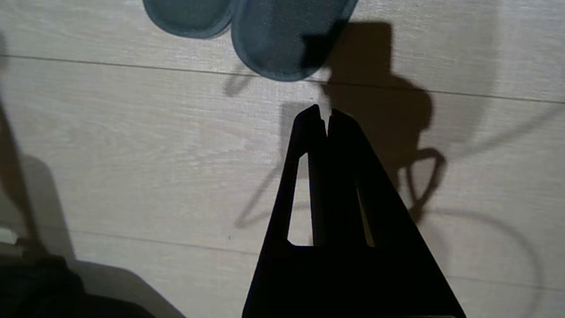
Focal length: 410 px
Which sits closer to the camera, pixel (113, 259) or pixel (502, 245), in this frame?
Pixel (502, 245).
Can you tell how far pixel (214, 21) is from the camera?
About 0.318 m.
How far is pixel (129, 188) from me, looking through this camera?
About 0.424 m.
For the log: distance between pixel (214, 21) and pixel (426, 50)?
About 0.173 m.
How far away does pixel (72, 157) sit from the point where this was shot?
About 0.415 m.
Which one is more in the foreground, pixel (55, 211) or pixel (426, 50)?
Pixel (426, 50).
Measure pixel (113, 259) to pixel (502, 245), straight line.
About 0.415 m.
